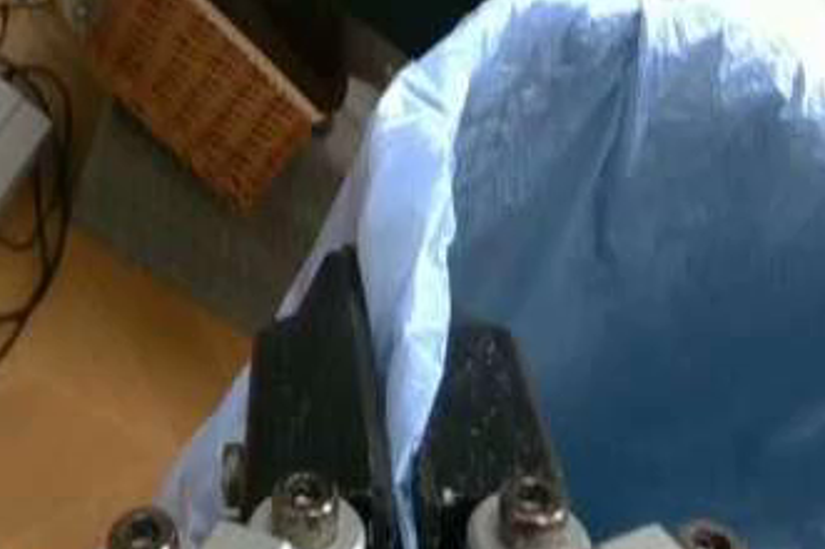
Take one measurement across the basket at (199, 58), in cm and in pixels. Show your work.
True size ≈ 17.2 cm
Edge pixels: (139, 117), (234, 24)
Size in pixels = √((234 - 139)² + (117 - 24)²) = 133 px
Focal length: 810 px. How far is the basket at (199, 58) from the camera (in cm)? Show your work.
Depth = focal length × true size / size in pixels = 810 × 17.2 / 133 = 104.8 cm
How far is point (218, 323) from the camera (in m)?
1.194
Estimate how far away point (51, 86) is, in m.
1.205
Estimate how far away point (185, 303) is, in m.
1.171
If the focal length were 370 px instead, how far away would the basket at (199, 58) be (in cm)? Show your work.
Depth = focal length × true size / size in pixels = 370 × 17.2 / 133 = 47.8 cm
